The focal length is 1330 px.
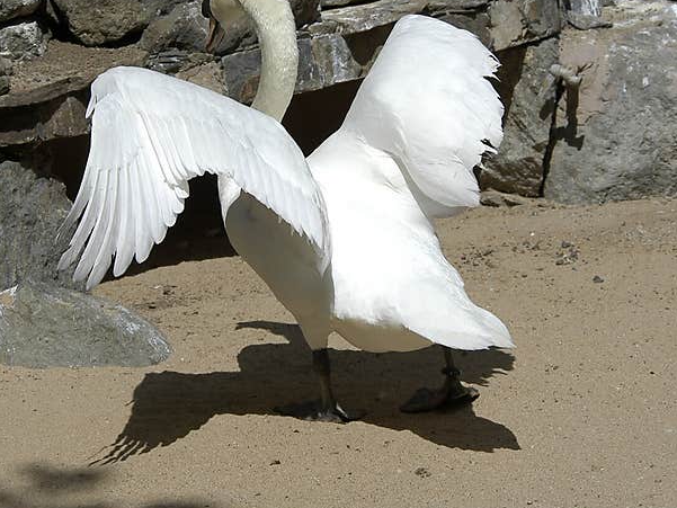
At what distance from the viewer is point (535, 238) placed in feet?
24.1

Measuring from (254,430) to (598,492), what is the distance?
1.28 meters

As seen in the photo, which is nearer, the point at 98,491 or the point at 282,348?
the point at 98,491

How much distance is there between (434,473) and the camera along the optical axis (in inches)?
173

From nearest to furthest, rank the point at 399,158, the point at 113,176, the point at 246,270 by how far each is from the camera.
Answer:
1. the point at 113,176
2. the point at 399,158
3. the point at 246,270

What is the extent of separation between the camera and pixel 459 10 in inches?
299

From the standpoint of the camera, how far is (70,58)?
676 centimetres

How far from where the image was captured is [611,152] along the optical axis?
779 centimetres

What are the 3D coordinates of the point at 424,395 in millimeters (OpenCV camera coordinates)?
(327, 541, 5089)

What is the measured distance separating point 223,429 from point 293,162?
111 centimetres

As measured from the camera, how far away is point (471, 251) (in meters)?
7.26

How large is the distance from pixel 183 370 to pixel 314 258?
1.26m

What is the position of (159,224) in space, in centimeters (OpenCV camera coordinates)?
(-52, -9, 388)

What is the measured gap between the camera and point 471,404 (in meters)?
5.08

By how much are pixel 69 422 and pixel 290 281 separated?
39.8 inches

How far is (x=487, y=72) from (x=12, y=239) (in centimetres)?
261

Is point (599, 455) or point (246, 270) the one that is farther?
point (246, 270)

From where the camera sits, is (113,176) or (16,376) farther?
(16,376)

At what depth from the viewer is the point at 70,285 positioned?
6663mm

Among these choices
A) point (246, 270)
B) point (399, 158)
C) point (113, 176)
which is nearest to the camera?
point (113, 176)

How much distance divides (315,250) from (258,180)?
1.60 ft

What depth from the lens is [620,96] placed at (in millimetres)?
7729

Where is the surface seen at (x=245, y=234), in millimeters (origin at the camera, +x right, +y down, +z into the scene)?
(-331, -68, 4708)
